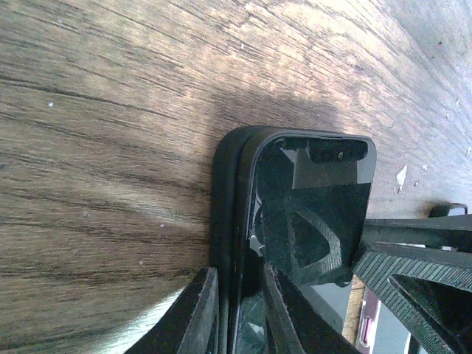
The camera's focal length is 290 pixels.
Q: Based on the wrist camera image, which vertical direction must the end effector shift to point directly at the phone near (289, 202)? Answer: Up in the wrist-cam view.
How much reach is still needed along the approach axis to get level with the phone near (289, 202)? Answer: 1.4 cm in the pointing direction.
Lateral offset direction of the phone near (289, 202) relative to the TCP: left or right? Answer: From what I can see, right.
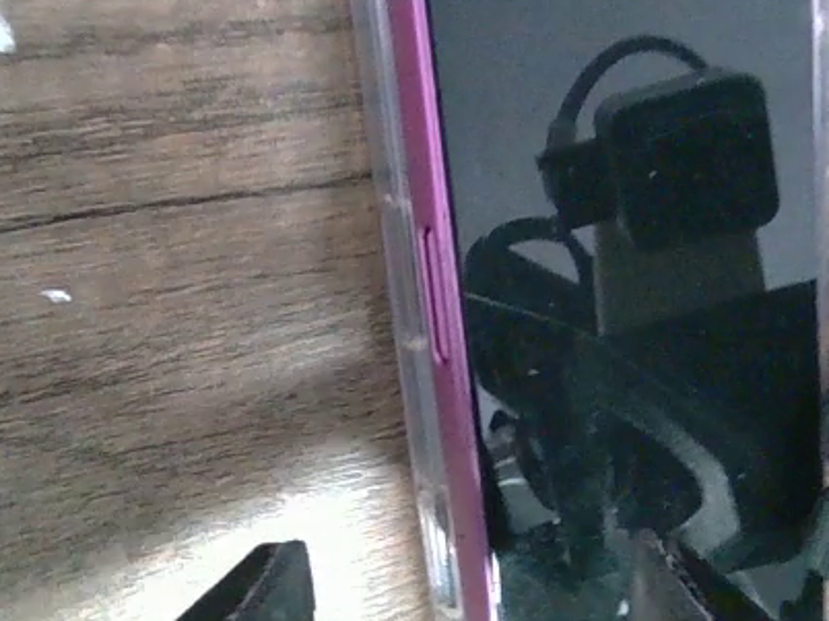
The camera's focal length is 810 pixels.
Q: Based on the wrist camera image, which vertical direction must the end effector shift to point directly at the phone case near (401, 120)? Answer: Up in the wrist-cam view.
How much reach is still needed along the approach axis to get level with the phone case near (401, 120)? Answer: 3.0 cm in the pointing direction.
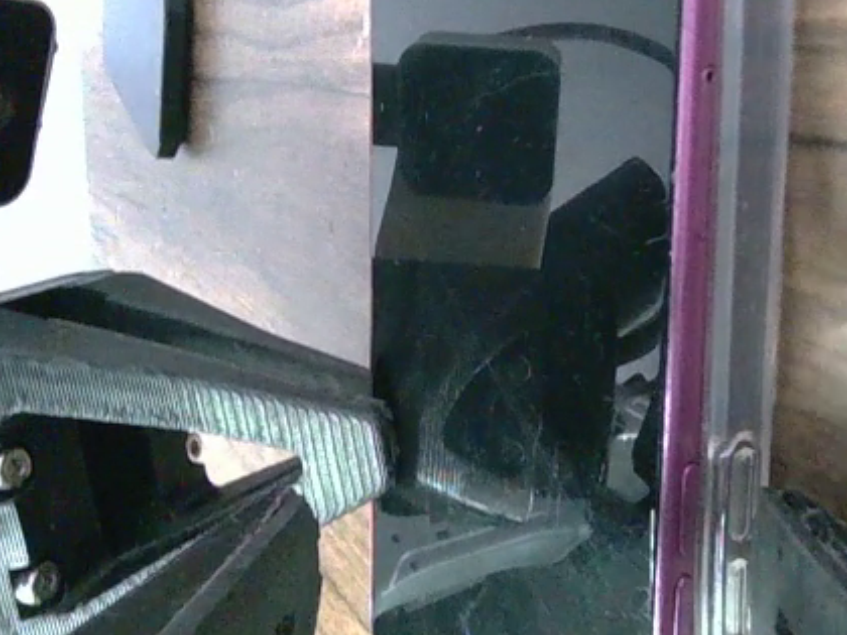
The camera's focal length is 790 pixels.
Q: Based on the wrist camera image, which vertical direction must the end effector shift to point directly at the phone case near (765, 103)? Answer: Up in the wrist-cam view.
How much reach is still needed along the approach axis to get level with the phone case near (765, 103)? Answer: 1.5 cm in the pointing direction.
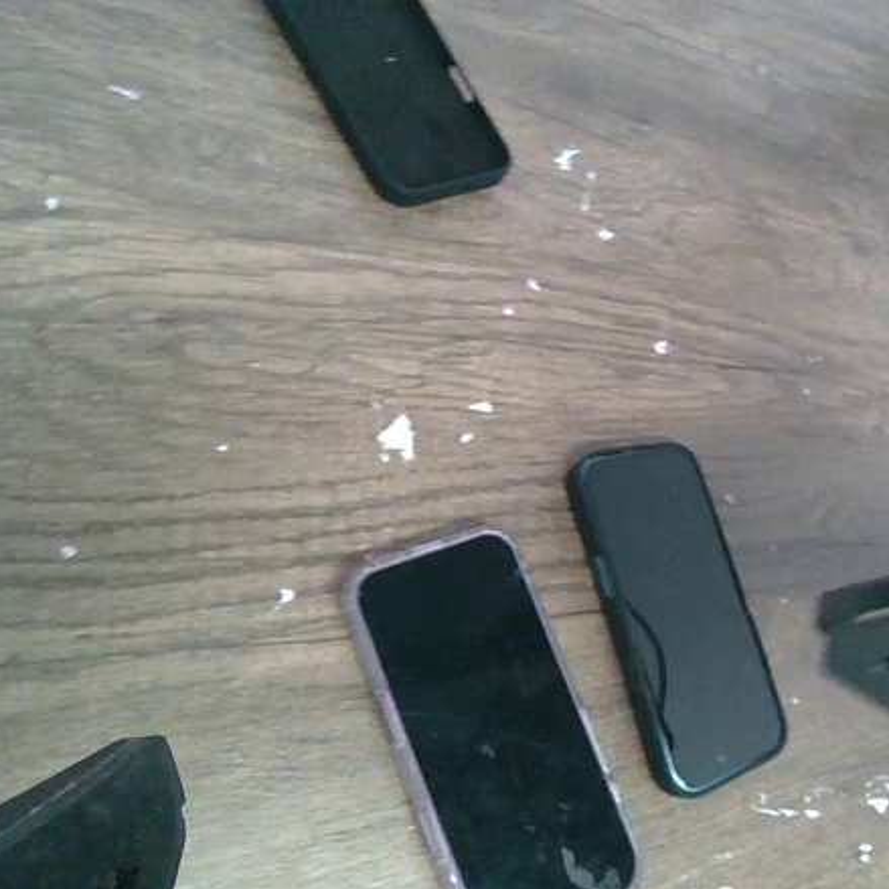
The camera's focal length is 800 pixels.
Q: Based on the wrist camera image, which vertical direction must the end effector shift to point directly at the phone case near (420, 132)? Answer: Up in the wrist-cam view.
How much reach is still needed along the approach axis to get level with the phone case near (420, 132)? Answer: 32.8 cm in the pointing direction.
